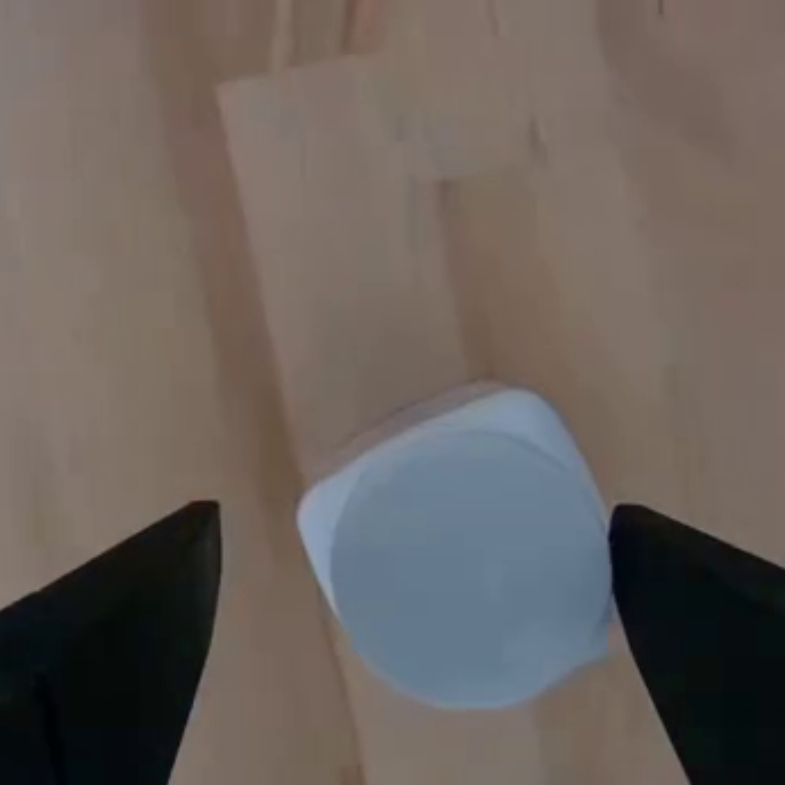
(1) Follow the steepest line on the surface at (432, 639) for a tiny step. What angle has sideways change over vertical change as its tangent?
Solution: 89 deg
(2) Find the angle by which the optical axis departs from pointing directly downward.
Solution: 3 deg
